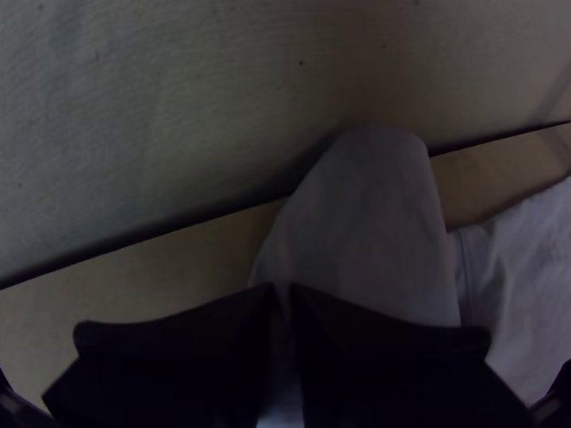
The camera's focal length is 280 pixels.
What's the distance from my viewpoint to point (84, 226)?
12.2 centimeters
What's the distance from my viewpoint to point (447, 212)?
14.7 centimeters
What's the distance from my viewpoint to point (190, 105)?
9.8 centimeters
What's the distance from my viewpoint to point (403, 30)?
9.7 centimeters
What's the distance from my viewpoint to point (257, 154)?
13.5 centimeters
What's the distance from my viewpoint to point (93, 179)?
10.3 centimeters
